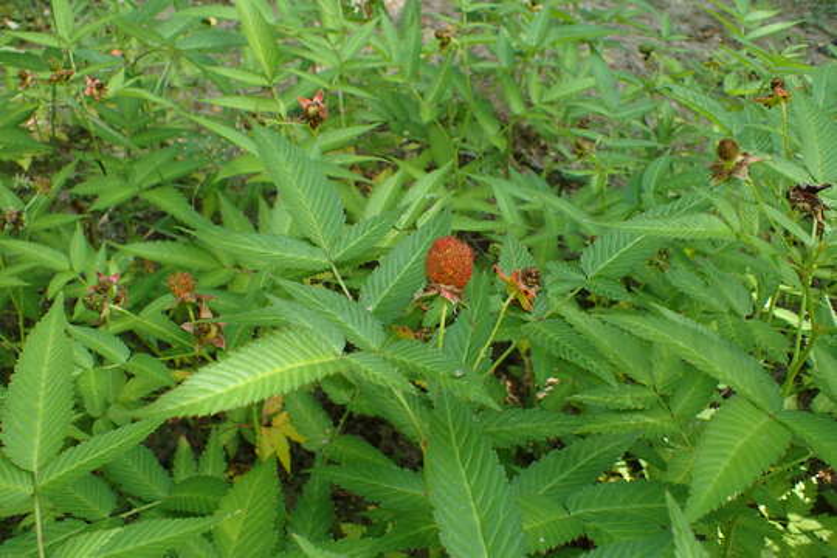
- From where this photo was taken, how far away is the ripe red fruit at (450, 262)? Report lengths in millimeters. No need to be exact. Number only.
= 357
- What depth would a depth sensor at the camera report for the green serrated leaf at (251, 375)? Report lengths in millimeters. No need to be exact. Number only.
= 295
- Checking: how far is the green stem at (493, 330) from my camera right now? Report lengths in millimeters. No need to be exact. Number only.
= 379
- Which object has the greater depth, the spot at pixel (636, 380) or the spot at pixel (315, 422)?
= spot at pixel (315, 422)
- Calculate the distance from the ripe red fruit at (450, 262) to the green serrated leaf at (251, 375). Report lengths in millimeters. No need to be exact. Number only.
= 97
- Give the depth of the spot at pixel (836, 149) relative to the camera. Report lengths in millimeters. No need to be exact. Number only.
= 377
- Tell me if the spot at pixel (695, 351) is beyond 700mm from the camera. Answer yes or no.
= no
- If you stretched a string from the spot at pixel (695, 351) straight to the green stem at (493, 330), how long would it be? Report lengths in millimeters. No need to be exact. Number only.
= 86
